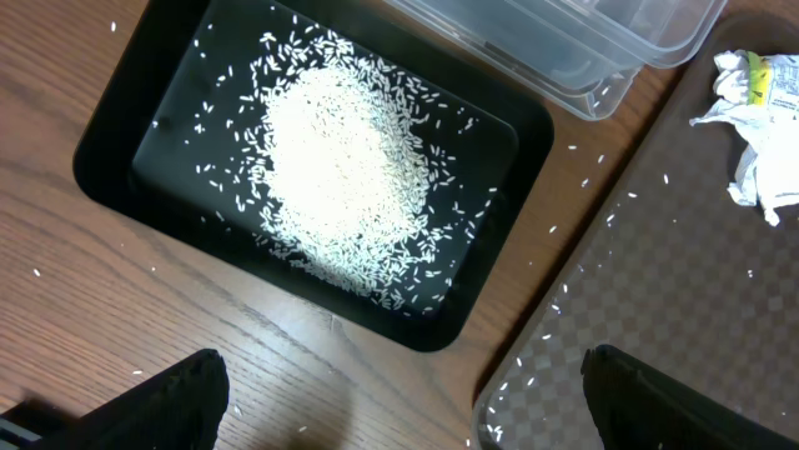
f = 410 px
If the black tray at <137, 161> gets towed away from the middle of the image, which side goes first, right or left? Left.
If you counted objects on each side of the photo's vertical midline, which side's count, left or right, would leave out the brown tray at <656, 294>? Left.
